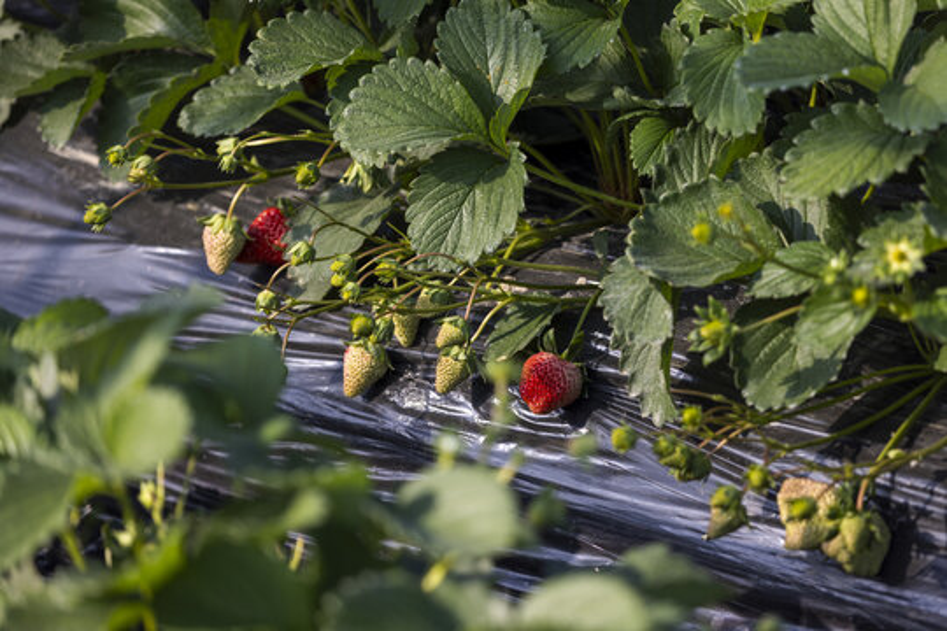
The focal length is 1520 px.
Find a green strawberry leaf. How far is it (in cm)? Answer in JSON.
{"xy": [640, 335], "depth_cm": 69.2}
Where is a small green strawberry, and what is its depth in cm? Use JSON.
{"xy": [221, 241], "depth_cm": 84.1}
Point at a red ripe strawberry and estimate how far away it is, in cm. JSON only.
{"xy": [549, 382], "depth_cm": 75.1}
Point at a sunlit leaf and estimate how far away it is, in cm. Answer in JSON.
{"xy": [407, 113], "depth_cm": 76.1}
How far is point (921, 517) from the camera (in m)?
0.678
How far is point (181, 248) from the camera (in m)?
0.921
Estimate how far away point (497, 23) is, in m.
0.772
